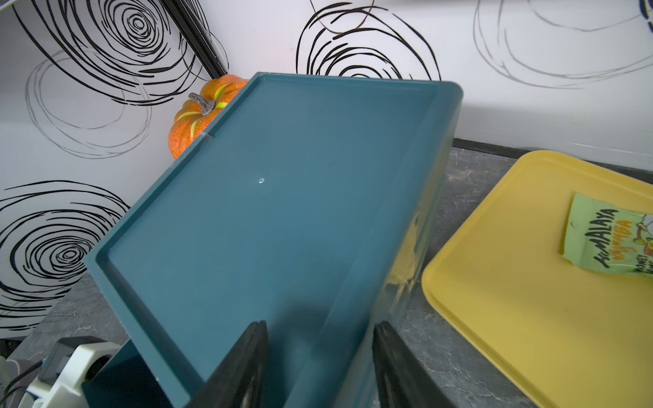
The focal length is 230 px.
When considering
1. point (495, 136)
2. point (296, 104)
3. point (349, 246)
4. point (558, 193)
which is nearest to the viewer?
point (349, 246)

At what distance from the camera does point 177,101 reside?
23.80 inches

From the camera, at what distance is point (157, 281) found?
0.135 m

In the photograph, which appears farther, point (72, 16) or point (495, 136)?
point (72, 16)

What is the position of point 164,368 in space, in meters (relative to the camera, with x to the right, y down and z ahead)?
(-0.070, 0.070, 0.103)

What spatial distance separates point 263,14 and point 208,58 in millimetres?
248

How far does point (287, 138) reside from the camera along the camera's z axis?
0.166 metres

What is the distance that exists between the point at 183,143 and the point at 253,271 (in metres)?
0.398

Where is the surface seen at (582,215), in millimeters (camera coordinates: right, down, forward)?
(314, 13, 272)

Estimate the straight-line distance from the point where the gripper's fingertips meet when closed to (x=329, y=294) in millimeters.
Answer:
15

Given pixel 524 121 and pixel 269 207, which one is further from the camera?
pixel 524 121

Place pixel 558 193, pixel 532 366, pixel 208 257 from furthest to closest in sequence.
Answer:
pixel 558 193 > pixel 532 366 > pixel 208 257

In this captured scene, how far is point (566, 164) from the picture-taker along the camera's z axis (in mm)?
304

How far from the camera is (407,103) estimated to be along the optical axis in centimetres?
14.4

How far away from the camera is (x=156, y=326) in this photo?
11.9cm

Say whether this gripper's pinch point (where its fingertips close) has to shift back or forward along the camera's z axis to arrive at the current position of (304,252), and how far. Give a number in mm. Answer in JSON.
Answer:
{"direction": "forward", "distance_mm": 19}

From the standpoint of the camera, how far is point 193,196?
166 millimetres

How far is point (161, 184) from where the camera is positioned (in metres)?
0.178

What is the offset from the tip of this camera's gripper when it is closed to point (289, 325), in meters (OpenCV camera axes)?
(-0.014, -0.002, 0.003)

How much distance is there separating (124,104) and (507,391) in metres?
0.798

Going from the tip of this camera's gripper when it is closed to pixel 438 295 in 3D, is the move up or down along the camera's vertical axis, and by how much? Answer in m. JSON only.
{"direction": "down", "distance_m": 0.054}

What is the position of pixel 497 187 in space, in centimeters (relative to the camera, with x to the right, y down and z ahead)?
(24.6, -2.0, 31.4)

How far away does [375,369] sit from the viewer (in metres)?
0.092

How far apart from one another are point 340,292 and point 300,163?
0.272 feet

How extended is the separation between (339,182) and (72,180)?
2.146 ft

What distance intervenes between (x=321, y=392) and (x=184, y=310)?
8.1cm
